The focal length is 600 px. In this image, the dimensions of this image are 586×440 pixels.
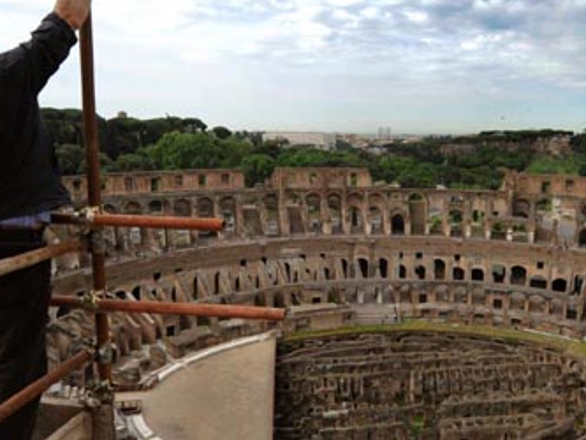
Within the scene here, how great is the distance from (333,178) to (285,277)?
898cm

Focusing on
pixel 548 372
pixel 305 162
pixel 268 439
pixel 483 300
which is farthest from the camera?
pixel 305 162

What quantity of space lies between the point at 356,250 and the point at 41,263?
33.7 metres

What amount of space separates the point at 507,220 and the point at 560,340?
36.8 feet

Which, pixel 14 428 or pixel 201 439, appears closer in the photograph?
pixel 14 428

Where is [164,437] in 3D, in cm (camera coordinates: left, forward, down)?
(417, 2063, 720)

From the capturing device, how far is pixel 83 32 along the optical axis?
530cm

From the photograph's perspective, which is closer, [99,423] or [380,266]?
[99,423]

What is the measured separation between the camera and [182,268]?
34412mm

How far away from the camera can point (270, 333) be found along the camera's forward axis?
1163 inches

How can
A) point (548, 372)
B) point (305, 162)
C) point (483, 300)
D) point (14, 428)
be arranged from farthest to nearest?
point (305, 162), point (483, 300), point (548, 372), point (14, 428)

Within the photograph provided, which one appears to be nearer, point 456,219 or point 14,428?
point 14,428

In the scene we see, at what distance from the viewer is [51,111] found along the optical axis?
73.5 m

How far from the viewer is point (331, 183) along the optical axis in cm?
4143

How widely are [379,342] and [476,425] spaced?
813 cm

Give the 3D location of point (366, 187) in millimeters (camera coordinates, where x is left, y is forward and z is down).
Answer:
(-5266, 41569, -2281)

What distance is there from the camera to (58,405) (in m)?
5.41

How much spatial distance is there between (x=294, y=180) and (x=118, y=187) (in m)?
11.2

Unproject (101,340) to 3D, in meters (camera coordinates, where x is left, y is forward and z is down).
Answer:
(1.57, 5.22, 1.00)

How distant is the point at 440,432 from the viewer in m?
20.3

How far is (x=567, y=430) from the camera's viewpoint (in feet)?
66.4

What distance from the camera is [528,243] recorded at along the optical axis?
35902 millimetres

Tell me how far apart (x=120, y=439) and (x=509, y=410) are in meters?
13.8
